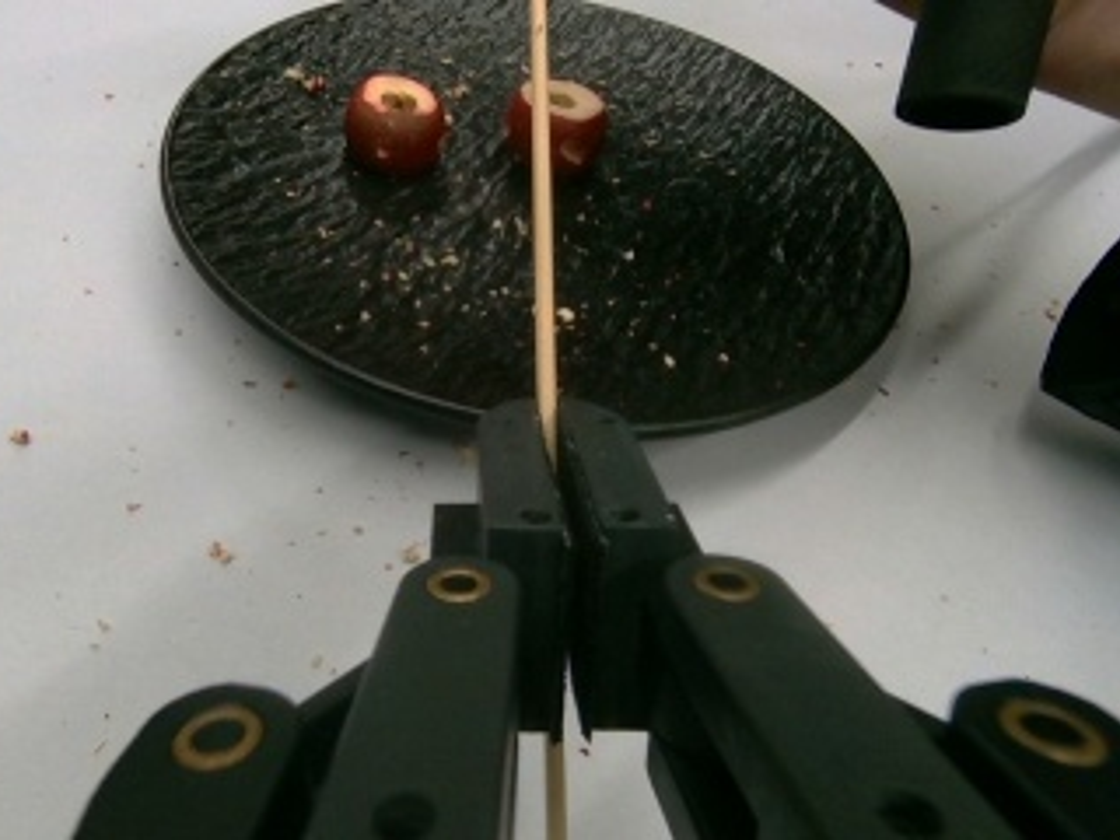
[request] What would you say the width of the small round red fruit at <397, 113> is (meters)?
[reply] 0.028 m
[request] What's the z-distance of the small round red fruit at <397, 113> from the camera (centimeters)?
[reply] 21.4 cm
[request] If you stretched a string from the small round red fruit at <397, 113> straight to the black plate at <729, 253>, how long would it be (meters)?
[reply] 0.102 m
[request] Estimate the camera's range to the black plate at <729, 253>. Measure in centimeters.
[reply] 21.6 cm
